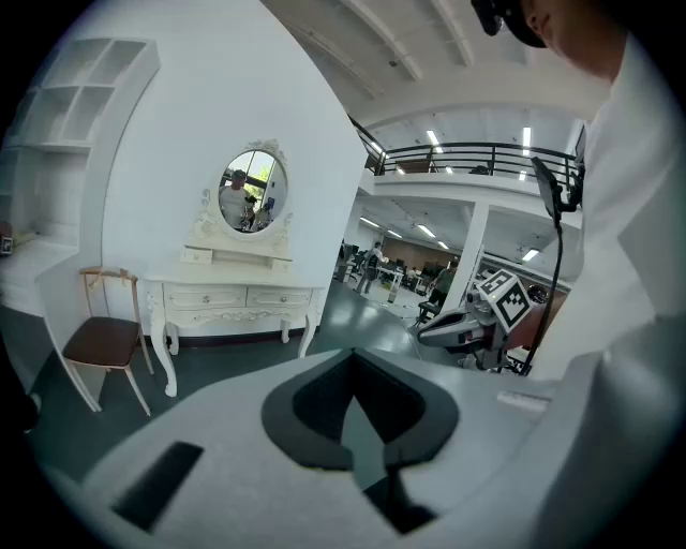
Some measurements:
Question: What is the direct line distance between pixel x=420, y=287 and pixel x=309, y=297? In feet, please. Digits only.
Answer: 20.8

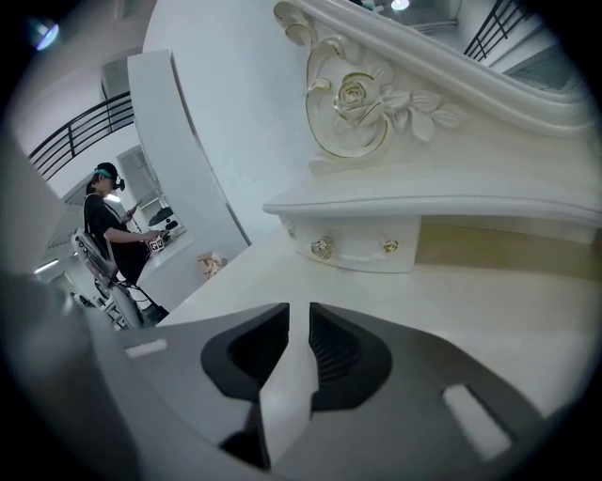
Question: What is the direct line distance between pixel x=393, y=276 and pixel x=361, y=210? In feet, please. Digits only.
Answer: 0.3

